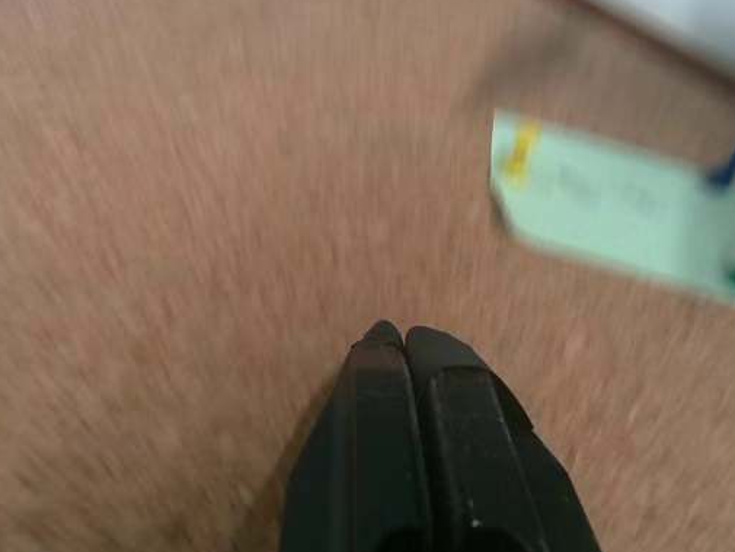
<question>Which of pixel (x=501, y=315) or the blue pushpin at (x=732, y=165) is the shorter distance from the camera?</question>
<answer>Pixel (x=501, y=315)</answer>
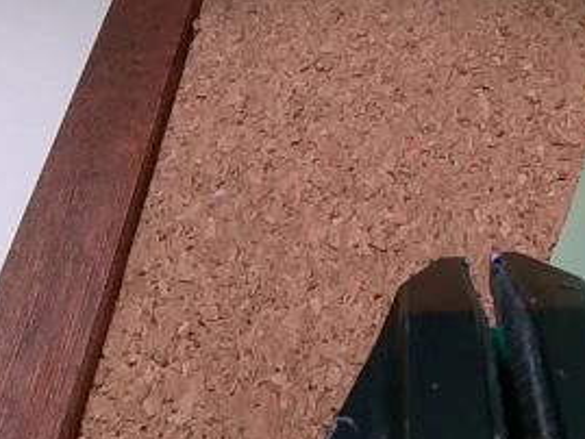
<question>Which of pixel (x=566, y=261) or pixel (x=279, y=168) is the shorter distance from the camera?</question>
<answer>Pixel (x=566, y=261)</answer>
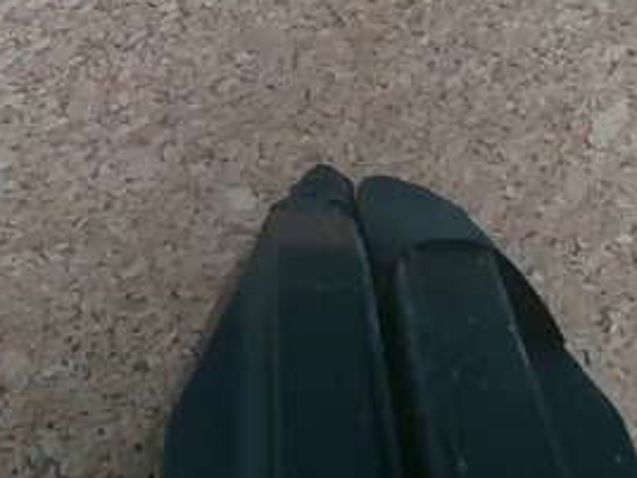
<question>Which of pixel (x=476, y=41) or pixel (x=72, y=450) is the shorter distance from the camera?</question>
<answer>Pixel (x=72, y=450)</answer>
